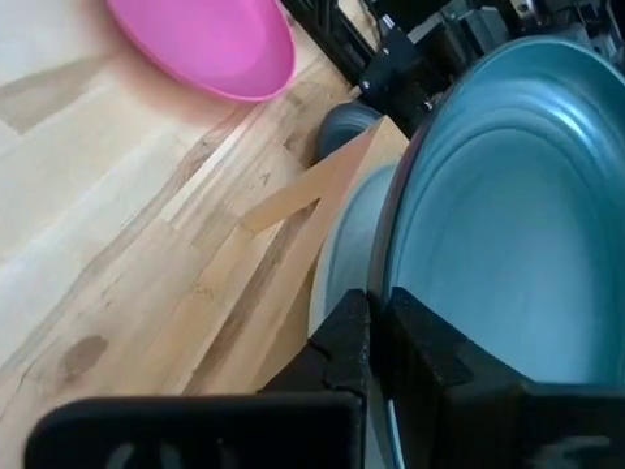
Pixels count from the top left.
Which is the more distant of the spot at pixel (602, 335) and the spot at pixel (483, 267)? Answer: The farther one is the spot at pixel (602, 335).
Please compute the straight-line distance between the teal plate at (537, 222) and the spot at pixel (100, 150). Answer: That's roughly 28.3 cm.
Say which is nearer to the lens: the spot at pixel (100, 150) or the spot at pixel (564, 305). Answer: The spot at pixel (564, 305) is closer to the camera.
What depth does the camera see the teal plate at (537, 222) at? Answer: About 16.5 cm.
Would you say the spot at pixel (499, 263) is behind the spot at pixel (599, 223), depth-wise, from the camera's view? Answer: no
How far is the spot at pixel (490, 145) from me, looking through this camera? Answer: I'd say 15.0 cm.
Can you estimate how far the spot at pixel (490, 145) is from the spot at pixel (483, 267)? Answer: I'd say 4.5 cm.
